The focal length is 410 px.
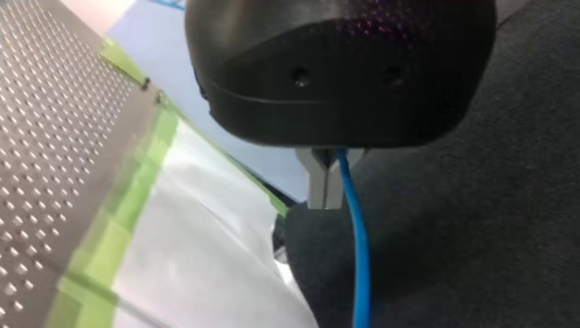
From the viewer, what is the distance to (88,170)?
0.449m

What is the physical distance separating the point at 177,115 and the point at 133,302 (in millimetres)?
425

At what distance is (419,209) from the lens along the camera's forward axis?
2.188 ft

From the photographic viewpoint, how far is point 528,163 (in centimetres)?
60.4

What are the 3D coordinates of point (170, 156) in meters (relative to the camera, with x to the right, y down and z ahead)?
(-0.184, -0.030, 0.616)

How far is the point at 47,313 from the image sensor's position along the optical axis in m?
0.308

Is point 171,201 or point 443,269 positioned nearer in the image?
point 171,201

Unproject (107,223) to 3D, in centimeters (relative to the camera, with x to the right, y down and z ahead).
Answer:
(-18.9, 4.7, 42.0)

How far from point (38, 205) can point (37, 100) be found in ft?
0.490

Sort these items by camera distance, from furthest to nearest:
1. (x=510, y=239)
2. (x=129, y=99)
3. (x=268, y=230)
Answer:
(x=268, y=230) > (x=129, y=99) > (x=510, y=239)

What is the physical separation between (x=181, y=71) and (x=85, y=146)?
1.455 ft

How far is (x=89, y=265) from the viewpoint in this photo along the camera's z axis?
0.369 m

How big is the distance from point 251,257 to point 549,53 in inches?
22.27

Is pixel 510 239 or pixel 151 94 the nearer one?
pixel 510 239

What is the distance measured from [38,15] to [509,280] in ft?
2.392

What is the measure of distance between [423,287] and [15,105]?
1.851 feet

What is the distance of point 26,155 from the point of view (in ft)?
1.288

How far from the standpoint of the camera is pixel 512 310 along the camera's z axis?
0.534 m

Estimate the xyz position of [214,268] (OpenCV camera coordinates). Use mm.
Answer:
(-104, 119, 539)

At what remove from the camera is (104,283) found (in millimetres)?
369

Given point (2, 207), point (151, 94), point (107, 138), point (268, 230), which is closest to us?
point (2, 207)

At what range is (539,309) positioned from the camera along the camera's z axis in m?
0.512

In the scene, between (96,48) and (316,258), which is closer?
(96,48)
